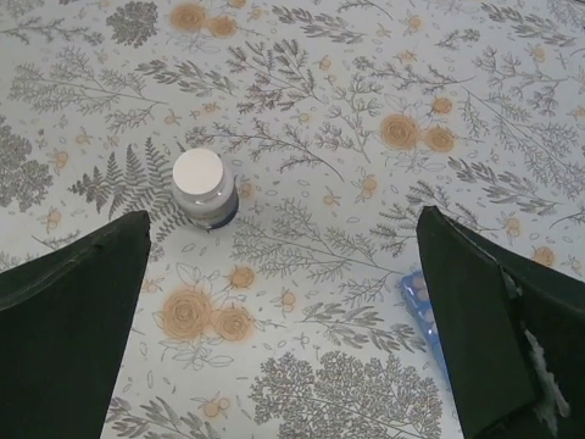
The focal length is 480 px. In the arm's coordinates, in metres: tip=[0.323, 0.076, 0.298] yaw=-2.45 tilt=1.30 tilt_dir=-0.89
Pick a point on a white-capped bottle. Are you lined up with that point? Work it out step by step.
White-capped bottle: pixel (202, 189)
Spot straight below the gripper: (282, 320)
Offset right in the image: about -0.060 m
Offset up in the image: about 0.085 m
Image right, in the arm's axes = (cos(yaw), sin(yaw)) = (cos(-2.45), sin(-2.45)) = (-0.770, -0.638)
Image up, in the arm's axes = (-sin(yaw), cos(yaw)) = (0.638, -0.770)
Move = offset right * image right + offset up * image up = -0.060 * (-0.770, -0.638) + 0.085 * (0.638, -0.770) = (0.100, -0.027) m
Goal = tip + move = (0.323, 0.076) + (0.100, -0.027) = (0.423, 0.049) m
Distance to move = sqrt(0.100^2 + (-0.027)^2) = 0.104 m
Lined up (within 0.02 m)? 0.104 >= 0.02, so no
